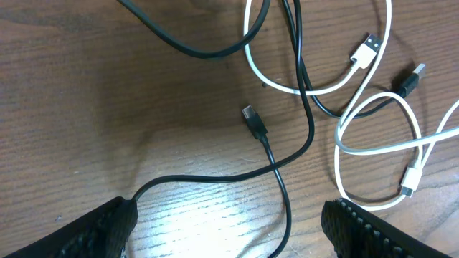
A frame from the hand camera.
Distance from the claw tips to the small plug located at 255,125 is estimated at 3.0 in.
